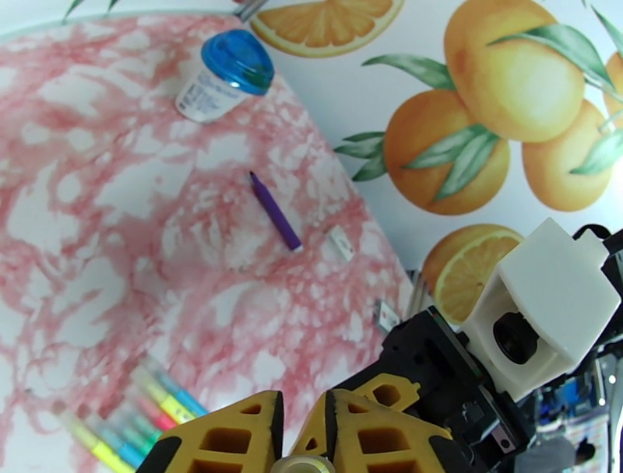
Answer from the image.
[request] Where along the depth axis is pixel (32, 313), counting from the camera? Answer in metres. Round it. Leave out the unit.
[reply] 0.18
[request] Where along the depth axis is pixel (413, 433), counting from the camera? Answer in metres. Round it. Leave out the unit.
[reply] 0.06
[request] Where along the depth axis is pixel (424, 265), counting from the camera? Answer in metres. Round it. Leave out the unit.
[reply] 0.74
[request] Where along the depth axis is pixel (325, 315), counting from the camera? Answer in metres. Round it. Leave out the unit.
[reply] 0.44
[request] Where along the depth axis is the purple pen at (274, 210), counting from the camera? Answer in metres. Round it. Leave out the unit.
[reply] 0.43
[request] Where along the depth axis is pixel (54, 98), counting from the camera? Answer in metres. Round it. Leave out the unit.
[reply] 0.24
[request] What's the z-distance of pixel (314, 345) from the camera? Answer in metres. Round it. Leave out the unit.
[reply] 0.41
